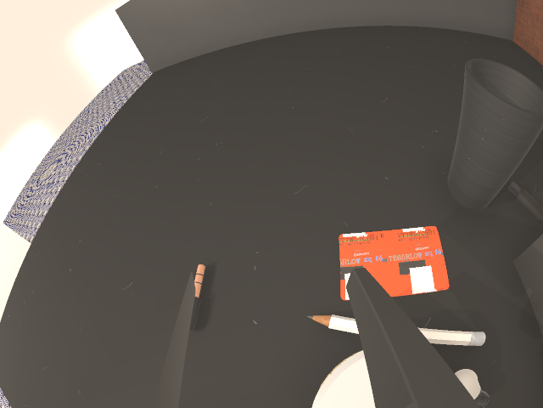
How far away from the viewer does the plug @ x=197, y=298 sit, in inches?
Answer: 7.2 inches
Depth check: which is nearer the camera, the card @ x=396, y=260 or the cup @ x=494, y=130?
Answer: The cup
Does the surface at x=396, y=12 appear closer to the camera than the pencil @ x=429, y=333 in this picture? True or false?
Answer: False
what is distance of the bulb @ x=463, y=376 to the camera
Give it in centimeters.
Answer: 9.6 centimeters
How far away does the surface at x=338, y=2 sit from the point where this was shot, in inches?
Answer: 17.2 inches
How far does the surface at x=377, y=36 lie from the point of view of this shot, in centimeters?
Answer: 42.2 centimeters
